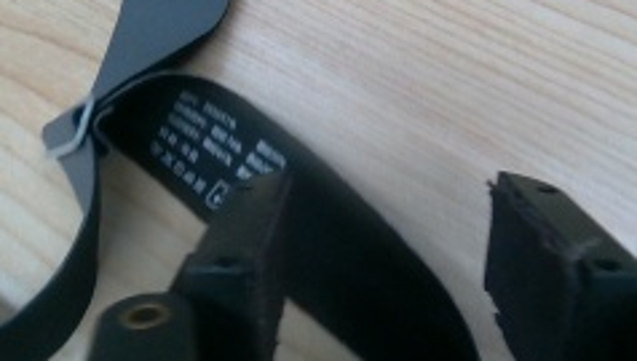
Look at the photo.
1. Depth to pixel (616, 17), please. Roughly is fine. Spell it out.
six inches
2. How far off is pixel (349, 271) from whoever took this picture? Roughly is fine. Spell it out.
four inches
3. 3 inches — is pixel (54, 338) closer than that to the camera? (Y/N)
N
4. If you measured from the camera, would pixel (186, 348) or pixel (33, 124) be closer?
pixel (186, 348)
5. How far from the camera would you say pixel (327, 86) is? Roughly is fine. Spell it out.
six inches
